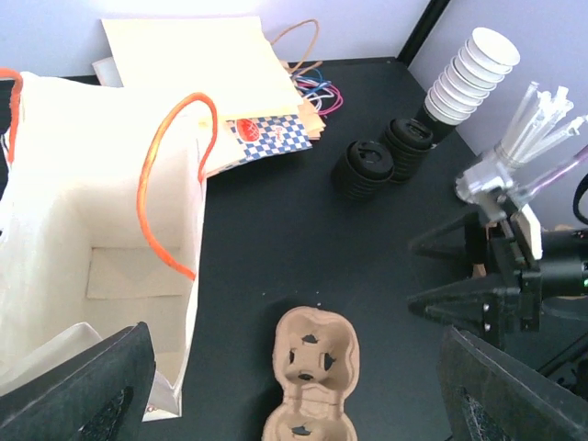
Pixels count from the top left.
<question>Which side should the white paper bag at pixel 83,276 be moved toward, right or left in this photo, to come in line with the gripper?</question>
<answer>right</answer>
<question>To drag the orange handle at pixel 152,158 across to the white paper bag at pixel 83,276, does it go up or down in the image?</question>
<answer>down</answer>
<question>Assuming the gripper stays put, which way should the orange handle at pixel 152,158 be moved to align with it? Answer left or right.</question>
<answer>right</answer>
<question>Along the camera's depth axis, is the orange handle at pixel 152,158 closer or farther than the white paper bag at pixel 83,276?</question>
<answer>closer</answer>
